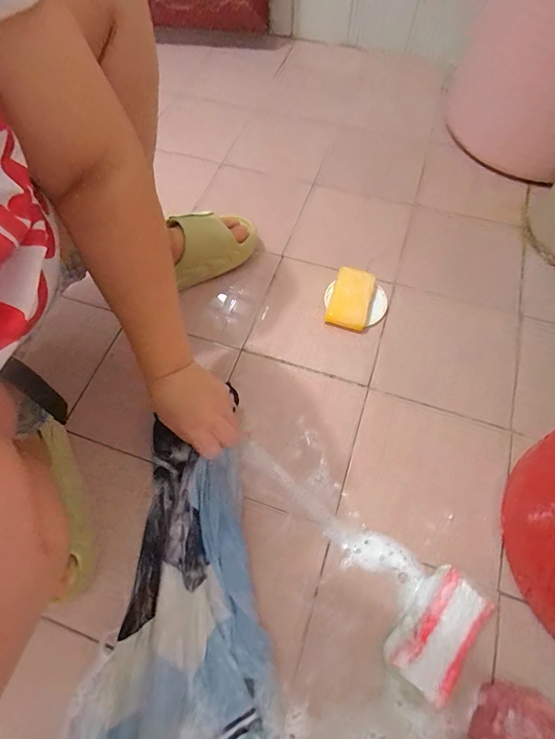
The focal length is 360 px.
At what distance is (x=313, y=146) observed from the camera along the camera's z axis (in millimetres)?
757

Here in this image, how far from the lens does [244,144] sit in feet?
2.517

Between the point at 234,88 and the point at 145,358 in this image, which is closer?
the point at 145,358

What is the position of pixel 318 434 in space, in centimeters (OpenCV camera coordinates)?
(5.9, 9.2, 50.8)

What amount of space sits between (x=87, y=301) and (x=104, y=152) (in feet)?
1.317

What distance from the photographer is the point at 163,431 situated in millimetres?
490

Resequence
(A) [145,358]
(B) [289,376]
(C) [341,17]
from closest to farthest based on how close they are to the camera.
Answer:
(A) [145,358] < (B) [289,376] < (C) [341,17]

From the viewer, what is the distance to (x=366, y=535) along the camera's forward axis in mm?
449

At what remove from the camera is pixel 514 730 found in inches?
13.32

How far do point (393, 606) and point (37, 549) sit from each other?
0.389m

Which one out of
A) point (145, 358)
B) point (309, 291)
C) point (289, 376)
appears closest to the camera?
point (145, 358)

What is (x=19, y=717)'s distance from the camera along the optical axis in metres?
0.386

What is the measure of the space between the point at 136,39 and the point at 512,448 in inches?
24.39

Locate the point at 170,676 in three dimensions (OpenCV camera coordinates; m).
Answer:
(-0.113, 0.324, 0.378)

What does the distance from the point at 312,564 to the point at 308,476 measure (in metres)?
0.104

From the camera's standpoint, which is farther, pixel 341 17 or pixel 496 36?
pixel 341 17

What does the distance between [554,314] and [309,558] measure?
53.7 cm

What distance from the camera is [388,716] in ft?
1.234

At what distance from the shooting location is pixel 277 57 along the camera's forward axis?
84.4cm

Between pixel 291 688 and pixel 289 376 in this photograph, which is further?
pixel 289 376

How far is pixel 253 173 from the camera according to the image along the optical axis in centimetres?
73.1

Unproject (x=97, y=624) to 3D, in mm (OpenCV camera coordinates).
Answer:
(-208, 296, 414)

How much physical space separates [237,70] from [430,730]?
1.225 metres
